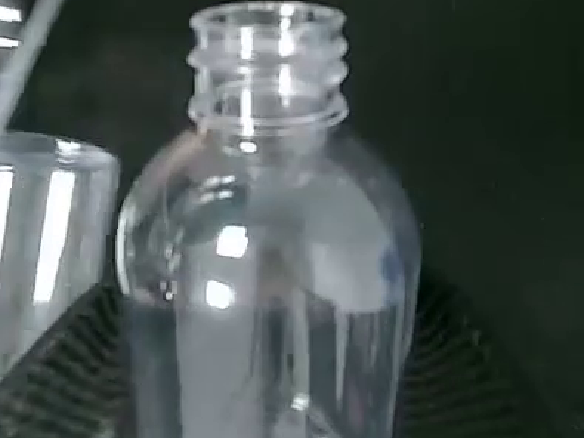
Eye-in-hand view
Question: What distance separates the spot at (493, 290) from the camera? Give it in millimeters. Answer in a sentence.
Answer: In camera coordinates, the spot at (493, 290) has a depth of 203 mm.

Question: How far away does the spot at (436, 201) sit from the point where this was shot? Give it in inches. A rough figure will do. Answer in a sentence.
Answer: Seen from the camera, the spot at (436, 201) lies at a depth of 8 in.

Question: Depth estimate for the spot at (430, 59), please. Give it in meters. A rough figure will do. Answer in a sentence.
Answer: From where the picture was taken, the spot at (430, 59) is about 0.18 m away.

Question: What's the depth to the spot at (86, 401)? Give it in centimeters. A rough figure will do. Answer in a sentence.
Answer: From the lens, the spot at (86, 401) is about 9 cm away.

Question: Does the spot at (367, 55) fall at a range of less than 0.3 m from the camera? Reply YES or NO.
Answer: YES

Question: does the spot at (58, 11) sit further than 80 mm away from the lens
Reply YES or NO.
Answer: YES

